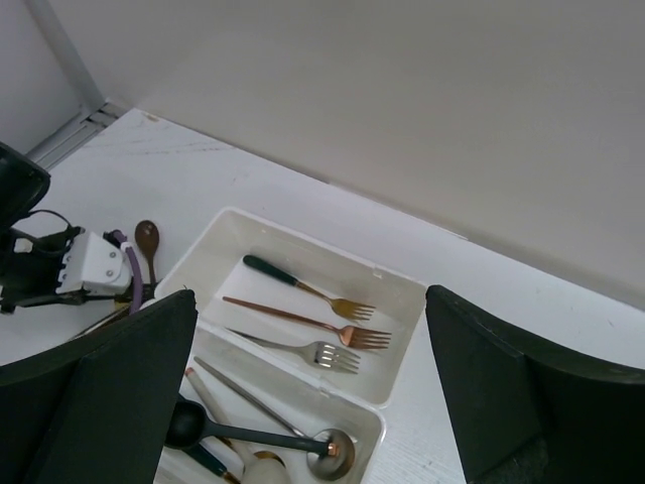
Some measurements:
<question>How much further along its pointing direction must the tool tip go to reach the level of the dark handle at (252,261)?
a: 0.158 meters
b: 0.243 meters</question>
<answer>b</answer>
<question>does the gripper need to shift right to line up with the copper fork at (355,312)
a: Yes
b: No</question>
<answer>a</answer>
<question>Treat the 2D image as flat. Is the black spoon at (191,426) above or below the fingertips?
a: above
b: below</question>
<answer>b</answer>
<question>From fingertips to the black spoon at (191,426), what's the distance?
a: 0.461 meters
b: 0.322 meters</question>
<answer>b</answer>
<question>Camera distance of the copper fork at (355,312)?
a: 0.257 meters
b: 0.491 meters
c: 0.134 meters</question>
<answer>b</answer>
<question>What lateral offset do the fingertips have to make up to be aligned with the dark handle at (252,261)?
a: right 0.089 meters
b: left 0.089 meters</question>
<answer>b</answer>
